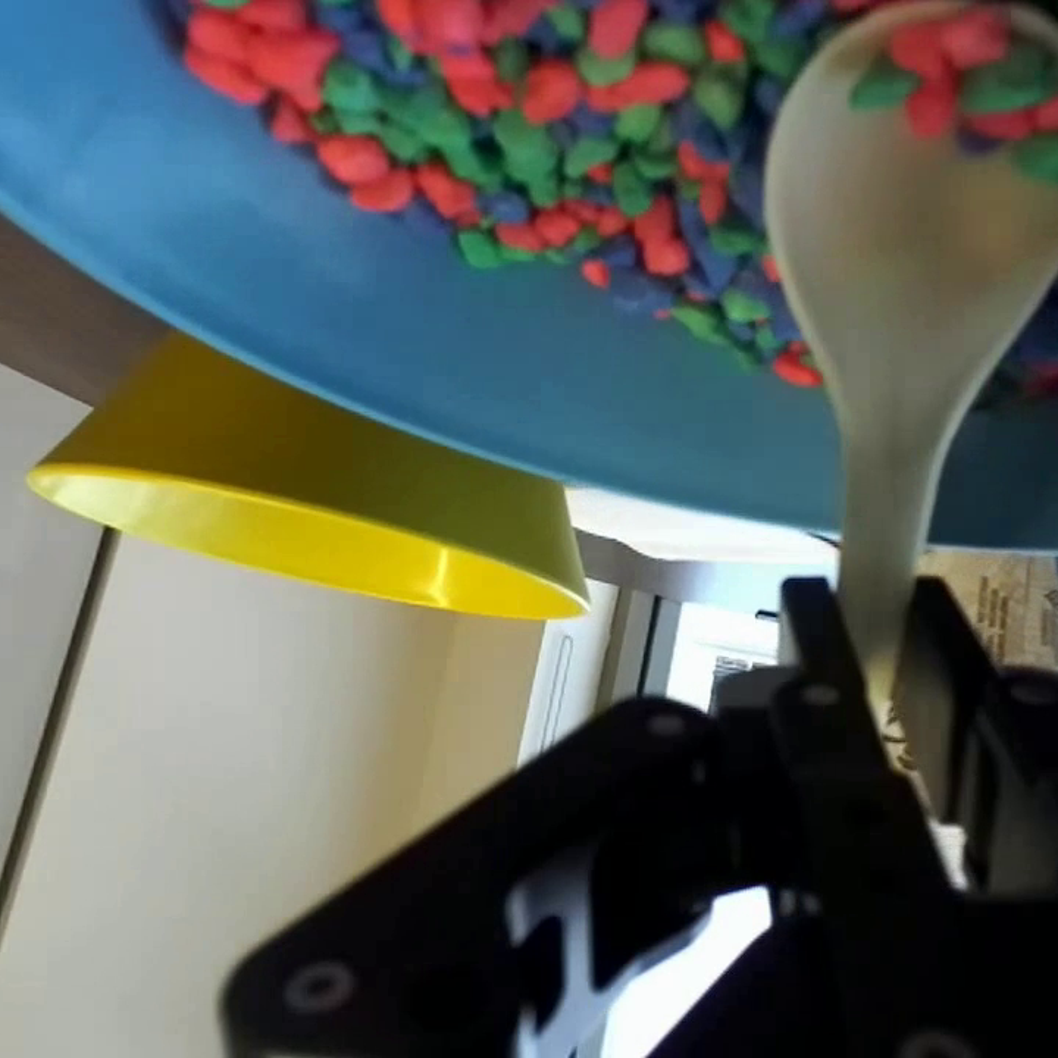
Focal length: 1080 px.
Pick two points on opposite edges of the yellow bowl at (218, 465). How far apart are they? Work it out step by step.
Physical size ~ 15.0 cm
Edge pixels: (95, 411), (585, 604)
Size in pixels = sqrt((585 - 95)**2 + (604 - 411)**2) = 527 px
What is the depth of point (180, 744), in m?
1.710
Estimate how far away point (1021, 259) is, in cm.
13.6
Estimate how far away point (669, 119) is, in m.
0.136
